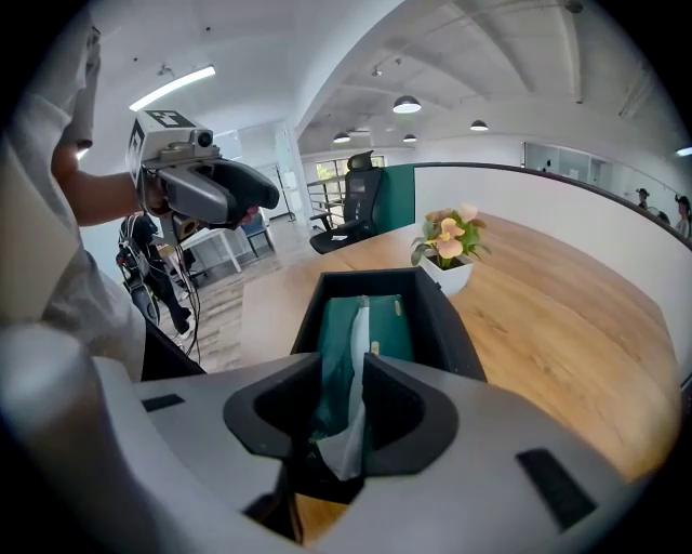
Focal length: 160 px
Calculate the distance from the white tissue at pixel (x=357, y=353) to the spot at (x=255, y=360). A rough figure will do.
191 mm.
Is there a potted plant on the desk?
Yes, in a white pot.
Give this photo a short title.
Gripper at a wooden desk
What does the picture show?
A gripper reaches toward a black box holding something green and white on a wooden desk, with a potted plant nearby and an office in the background.
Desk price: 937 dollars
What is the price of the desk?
The desk costs 937 dollars.
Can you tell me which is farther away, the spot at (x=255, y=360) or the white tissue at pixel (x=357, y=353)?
The spot at (x=255, y=360).
